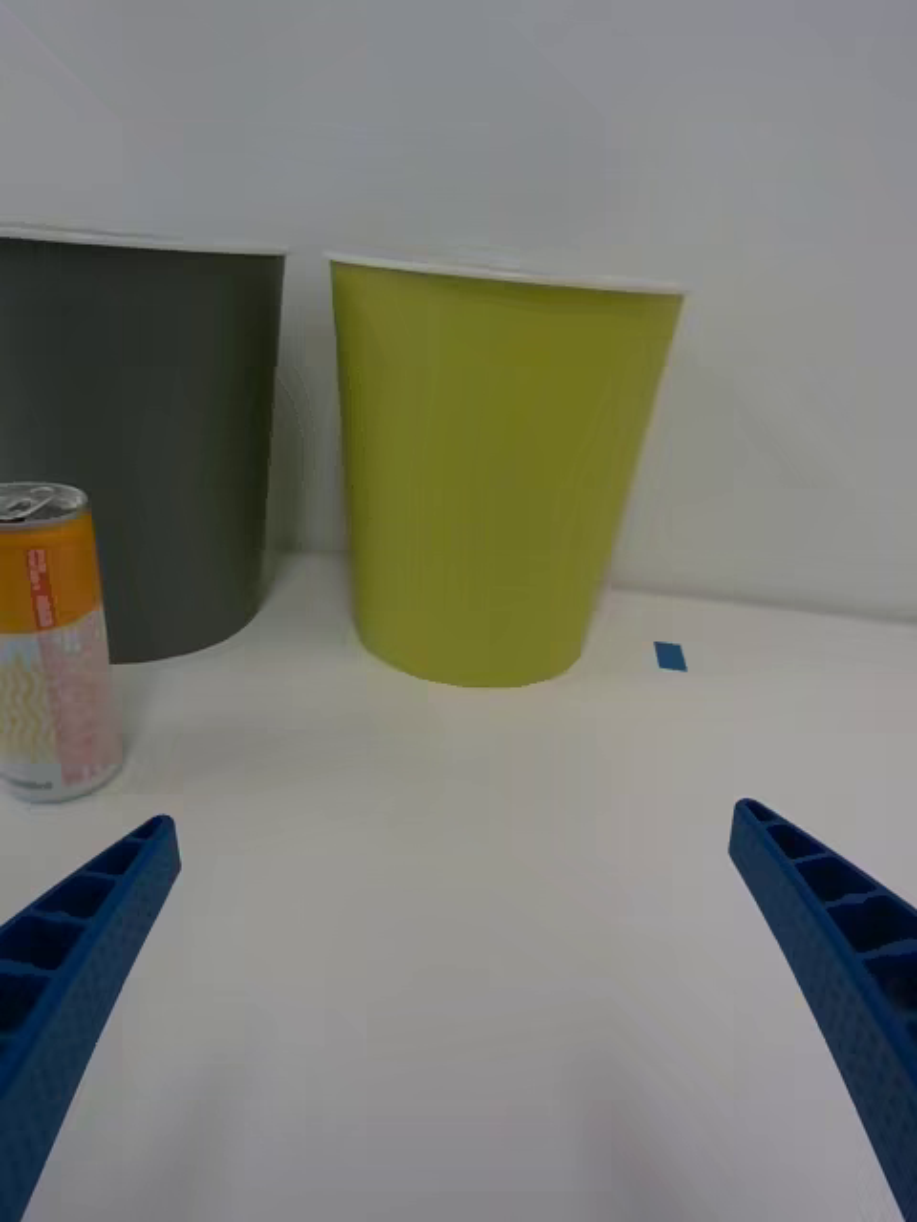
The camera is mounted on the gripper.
Determine whether the light green bin at 491,464 is wider than 7 cm. Answer yes or no. Answer: Yes.
Please give distance of the gray bin at 161,388 from the light green bin at 491,464. Measure in centimeters. No need to be exact. Tell me briefly. Answer: ~17 cm
Could you estimate how far the gray bin at 161,388 is from the camera? Measure in centimeters. No need to be exact. Answer in a sentence. Answer: I'd estimate 38 cm.
